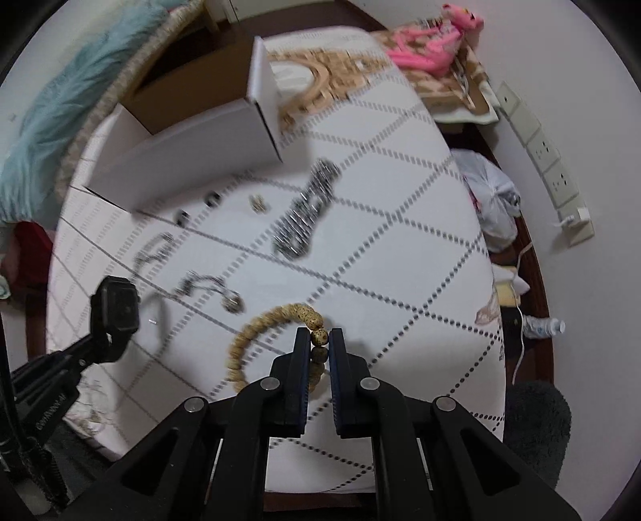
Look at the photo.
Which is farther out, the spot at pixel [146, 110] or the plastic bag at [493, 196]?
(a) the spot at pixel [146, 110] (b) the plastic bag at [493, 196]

(b)

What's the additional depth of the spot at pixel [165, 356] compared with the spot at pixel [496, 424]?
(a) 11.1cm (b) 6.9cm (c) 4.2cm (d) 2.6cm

(c)

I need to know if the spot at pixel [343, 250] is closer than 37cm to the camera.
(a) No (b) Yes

(b)

